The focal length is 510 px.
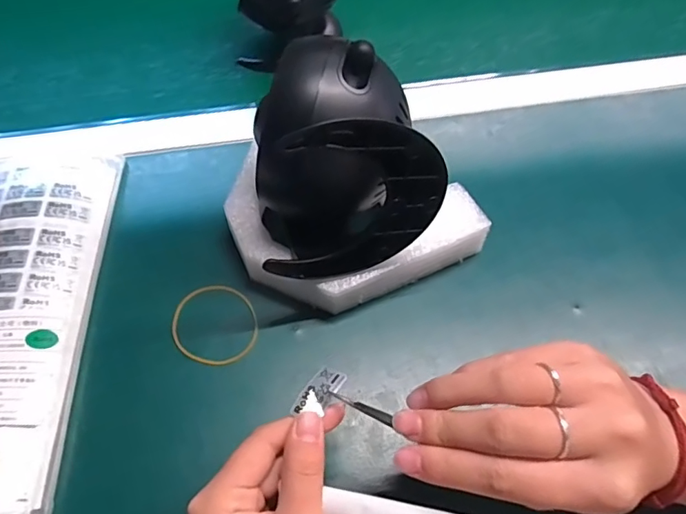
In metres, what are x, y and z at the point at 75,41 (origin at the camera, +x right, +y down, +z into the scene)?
(-0.553, -0.445, 1.015)

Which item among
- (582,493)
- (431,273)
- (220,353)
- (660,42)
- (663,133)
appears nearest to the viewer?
(582,493)

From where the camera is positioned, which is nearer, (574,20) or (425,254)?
(425,254)

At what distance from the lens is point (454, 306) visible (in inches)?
14.49

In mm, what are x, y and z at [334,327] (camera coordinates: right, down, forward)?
(-7, 50, 355)

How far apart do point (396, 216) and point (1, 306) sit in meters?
0.265

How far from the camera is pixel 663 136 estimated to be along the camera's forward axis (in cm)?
46.0

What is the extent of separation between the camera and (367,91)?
0.289m

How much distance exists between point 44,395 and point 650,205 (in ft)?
1.516

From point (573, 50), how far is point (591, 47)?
0.71 inches

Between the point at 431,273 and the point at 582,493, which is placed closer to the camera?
the point at 582,493

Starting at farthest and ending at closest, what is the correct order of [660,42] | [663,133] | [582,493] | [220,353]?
[660,42] > [663,133] > [220,353] > [582,493]

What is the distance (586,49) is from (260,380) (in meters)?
0.455

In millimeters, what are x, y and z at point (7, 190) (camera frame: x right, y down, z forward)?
(-261, -52, 380)

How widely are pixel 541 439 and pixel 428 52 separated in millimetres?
423

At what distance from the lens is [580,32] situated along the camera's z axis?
528 mm

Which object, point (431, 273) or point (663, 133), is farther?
point (663, 133)

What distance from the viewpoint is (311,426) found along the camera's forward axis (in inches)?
9.52

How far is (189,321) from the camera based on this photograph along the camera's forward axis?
0.352 metres

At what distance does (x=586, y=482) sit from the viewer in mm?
202

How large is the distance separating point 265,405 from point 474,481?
0.156 metres

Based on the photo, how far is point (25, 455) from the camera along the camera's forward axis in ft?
0.941

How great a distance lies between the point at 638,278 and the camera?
0.382 metres
